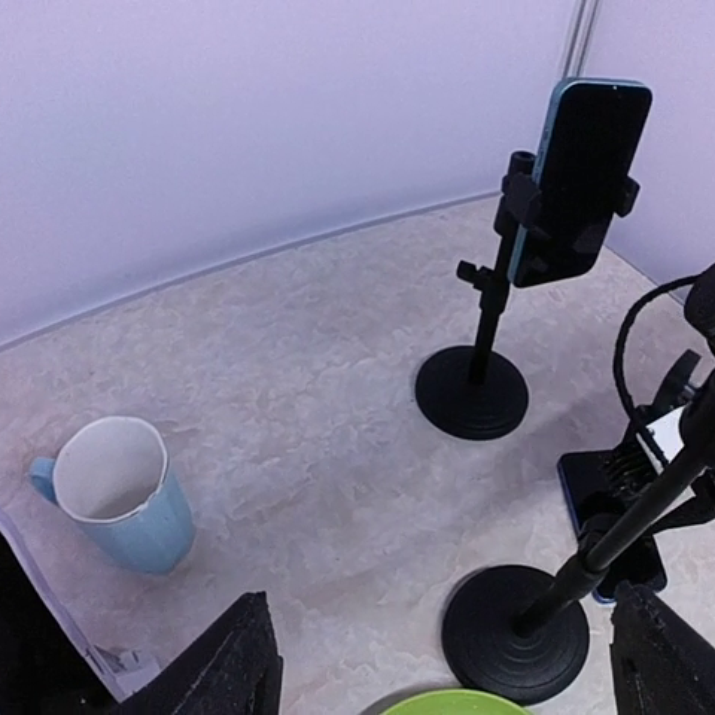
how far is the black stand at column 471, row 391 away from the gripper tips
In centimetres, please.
41.6 cm
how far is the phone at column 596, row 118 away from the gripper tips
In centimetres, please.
26.2 cm
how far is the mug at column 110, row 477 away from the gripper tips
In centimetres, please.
34.0 cm
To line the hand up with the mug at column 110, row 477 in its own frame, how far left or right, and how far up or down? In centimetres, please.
left by 24.1 cm; down by 13.6 cm
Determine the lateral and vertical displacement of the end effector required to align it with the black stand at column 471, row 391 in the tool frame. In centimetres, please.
right by 3.3 cm; down by 16.5 cm
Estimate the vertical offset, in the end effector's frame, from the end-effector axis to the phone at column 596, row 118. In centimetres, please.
up by 9.1 cm
